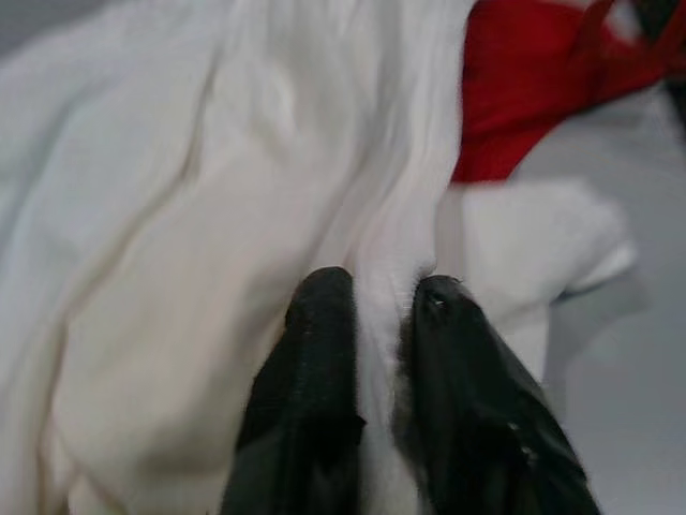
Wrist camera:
**Question:** How much distance separates the camera from pixel (x=376, y=497)? [metres] A rough figure will do. Tell me briefly.
**Answer:** The depth of pixel (x=376, y=497) is 0.07 m.

**Question:** closer to camera: pixel (x=71, y=313) or pixel (x=252, y=101)? Tell me briefly.
**Answer:** Comparing pixel (x=71, y=313) with pixel (x=252, y=101), the nearer to the camera is pixel (x=71, y=313).

**Question:** What is the Euclidean distance between pixel (x=199, y=440) and pixel (x=197, y=262)? [metres] A rough figure will do. Tell me briefly.
**Answer:** Going straight from pixel (x=199, y=440) to pixel (x=197, y=262) covers 0.04 m.

**Question:** Pixel (x=199, y=440) or pixel (x=197, y=262), farther from camera? Tell me briefly.
**Answer:** Of pixel (x=199, y=440) and pixel (x=197, y=262), the one with the larger depth is pixel (x=197, y=262).

**Question:** In three-dimensional space, how far apart are pixel (x=470, y=371) and pixel (x=193, y=363)? [metres] A rough figure will do. Tell me briefly.
**Answer:** As the crow flies, pixel (x=470, y=371) to pixel (x=193, y=363) is 0.05 m.

**Question:** What's the distance from my viewpoint to pixel (x=470, y=371)? [metres] A rough figure will do. Tell me briefly.
**Answer:** Seen from the camera, pixel (x=470, y=371) lies at a depth of 0.06 m.

**Question:** I'd like the distance from the camera to pixel (x=193, y=363). [metres] A rough figure will do. Tell me briefly.
**Answer:** Seen from the camera, pixel (x=193, y=363) lies at a depth of 0.08 m.

